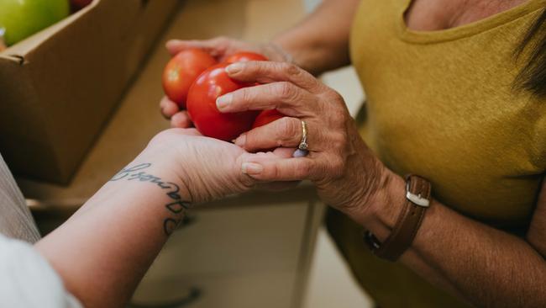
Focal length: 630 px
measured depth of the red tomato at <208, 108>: 0.485 m.
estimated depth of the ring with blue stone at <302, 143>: 0.458 m.
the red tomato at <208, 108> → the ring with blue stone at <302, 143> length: 0.081 m.
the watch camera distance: 0.515 m.
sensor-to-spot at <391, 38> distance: 0.546 m.
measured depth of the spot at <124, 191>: 0.427 m.
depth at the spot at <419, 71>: 0.526 m.
